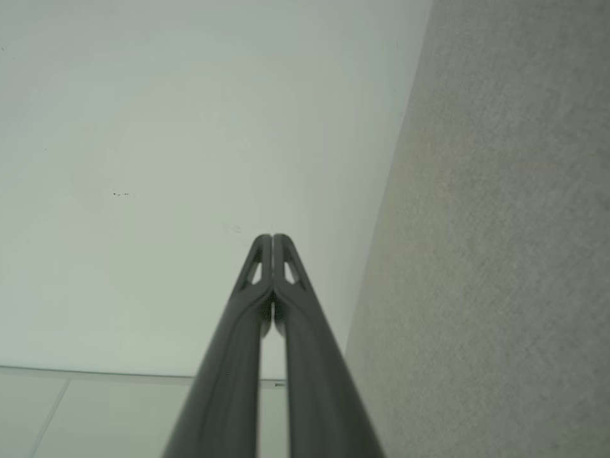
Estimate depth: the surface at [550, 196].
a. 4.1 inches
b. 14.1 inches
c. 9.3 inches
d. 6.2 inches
d

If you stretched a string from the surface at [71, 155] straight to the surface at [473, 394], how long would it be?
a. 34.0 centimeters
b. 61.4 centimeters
b

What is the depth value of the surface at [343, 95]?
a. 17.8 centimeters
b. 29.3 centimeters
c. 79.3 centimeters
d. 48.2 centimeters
d

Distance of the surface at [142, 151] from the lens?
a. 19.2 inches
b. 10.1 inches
a

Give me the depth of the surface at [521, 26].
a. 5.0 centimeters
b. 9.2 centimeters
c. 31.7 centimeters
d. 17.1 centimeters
d

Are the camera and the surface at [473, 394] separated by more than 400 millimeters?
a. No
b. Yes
a

